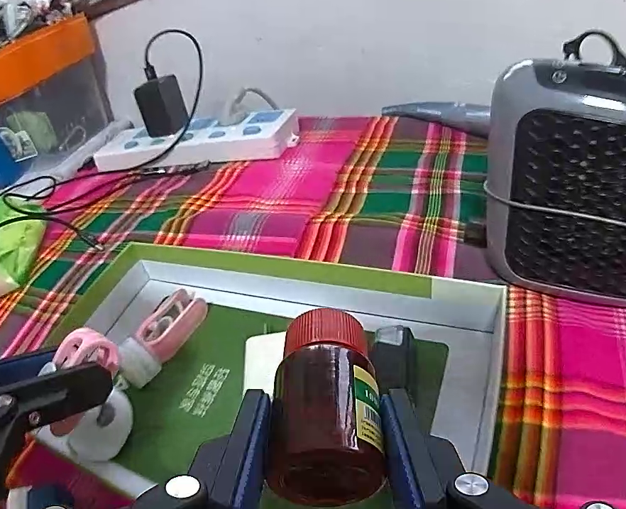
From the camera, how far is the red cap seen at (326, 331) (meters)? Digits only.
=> 0.13
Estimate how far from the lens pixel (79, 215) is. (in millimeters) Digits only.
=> 421
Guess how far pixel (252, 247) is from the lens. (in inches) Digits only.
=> 12
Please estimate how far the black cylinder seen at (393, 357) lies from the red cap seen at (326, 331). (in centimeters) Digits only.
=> 7
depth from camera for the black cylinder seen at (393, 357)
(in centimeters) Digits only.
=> 19
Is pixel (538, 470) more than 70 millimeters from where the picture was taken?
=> yes
